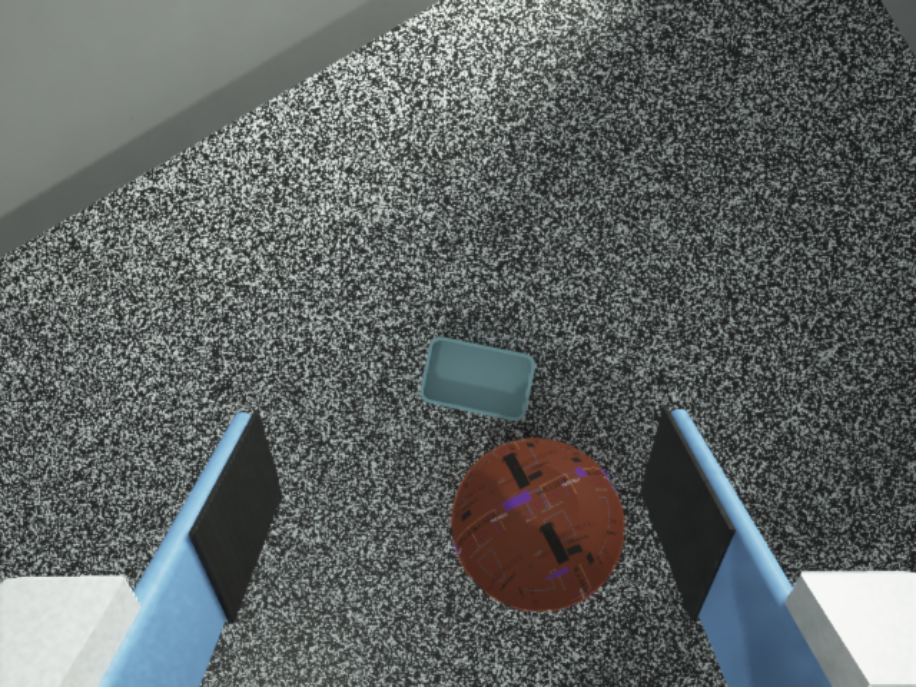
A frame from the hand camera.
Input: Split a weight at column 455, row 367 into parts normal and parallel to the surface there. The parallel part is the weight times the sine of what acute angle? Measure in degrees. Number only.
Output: 0
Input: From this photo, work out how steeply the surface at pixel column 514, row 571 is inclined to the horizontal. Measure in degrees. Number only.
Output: 41
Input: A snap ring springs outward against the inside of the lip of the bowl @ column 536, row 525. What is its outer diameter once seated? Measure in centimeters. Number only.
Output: 13.2
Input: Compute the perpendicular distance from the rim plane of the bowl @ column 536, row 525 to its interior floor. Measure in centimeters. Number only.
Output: 4.0
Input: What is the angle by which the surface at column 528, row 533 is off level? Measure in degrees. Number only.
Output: 0
